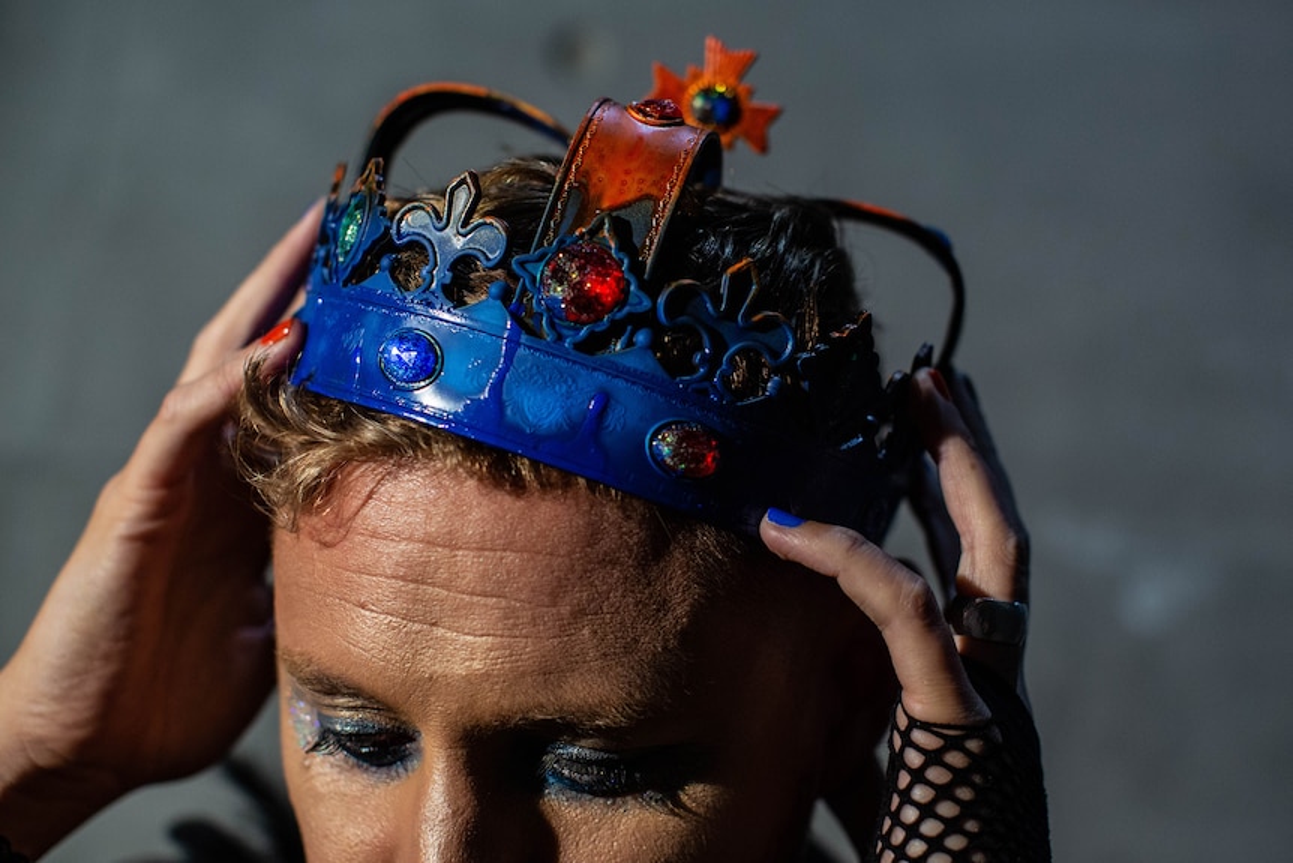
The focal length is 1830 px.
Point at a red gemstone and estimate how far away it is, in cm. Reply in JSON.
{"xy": [582, 282], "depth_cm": 51.2}
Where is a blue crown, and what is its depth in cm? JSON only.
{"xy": [606, 332], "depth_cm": 51.5}
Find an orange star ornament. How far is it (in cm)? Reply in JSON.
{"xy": [719, 96], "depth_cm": 62.4}
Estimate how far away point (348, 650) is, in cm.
53.0
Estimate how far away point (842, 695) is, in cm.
60.3
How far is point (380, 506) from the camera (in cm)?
53.0
